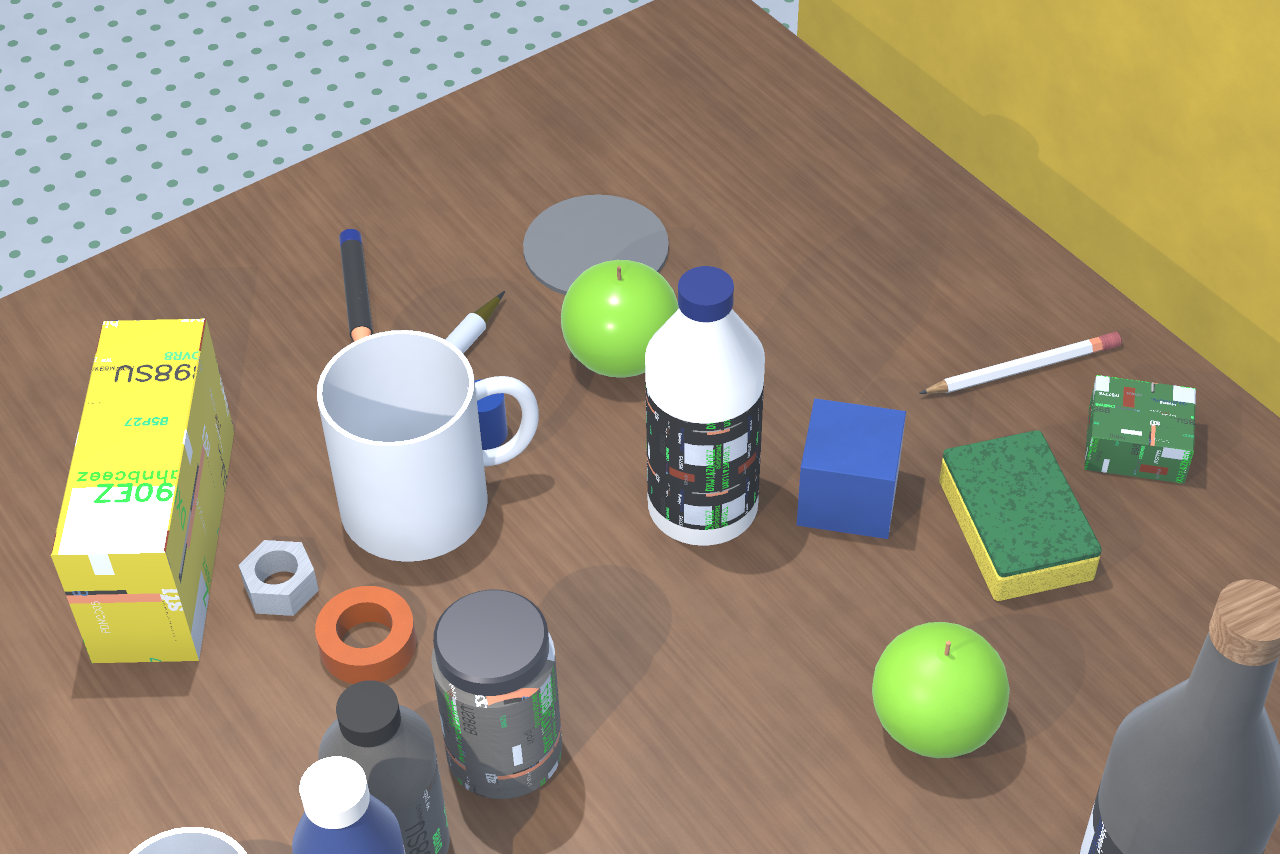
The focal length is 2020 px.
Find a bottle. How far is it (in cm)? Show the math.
Location: (704, 414)
Opposite edges: (646, 406), (762, 406)
Size in pixels = 762 - 646 = 116 px
Actual size ≈ 6.5 cm
Depth = focal length · actual size / size in pixels = 2020 · 6.5 / 116 = 113.2 cm
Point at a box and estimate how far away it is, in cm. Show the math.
Location: (146, 492)
Opposite edges: (116, 662), (169, 319)
Size in pixels = √((169 - 116)² + (662 - 319)²) = 347 px
Actual size ≈ 20.2 cm
Depth = focal length · actual size / size in pixels = 2020 · 20.2 / 347 = 117.6 cm
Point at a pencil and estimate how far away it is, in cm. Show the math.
Location: (1026, 364)
Opposite edges: (919, 393), (1120, 338)
Size in pixels = √((1120 - 919)² + (393 - 338)²) = 208 px
Actual size ≈ 13.8 cm
Depth = focal length · actual size / size in pixels = 2020 · 13.8 / 208 = 134.0 cm
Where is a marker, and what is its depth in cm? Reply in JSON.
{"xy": [355, 284], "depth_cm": 132.8}
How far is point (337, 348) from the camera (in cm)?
131.1
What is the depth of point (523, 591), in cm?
117.9
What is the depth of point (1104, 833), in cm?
90.3
